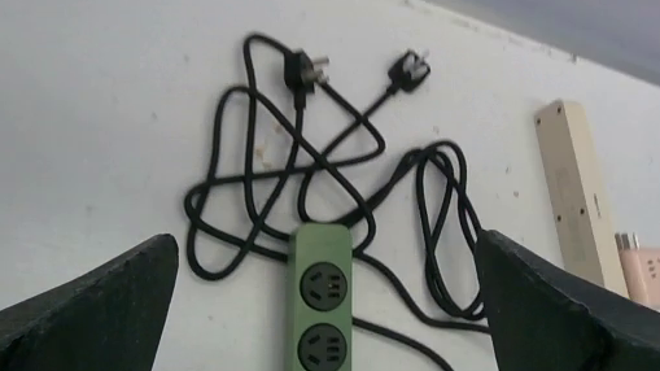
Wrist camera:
sideways alignment to the beige power strip: right 236 mm
sideways alignment to the plug at (409, 73): right 63 mm
camera depth of the plug at (409, 73): 505 mm
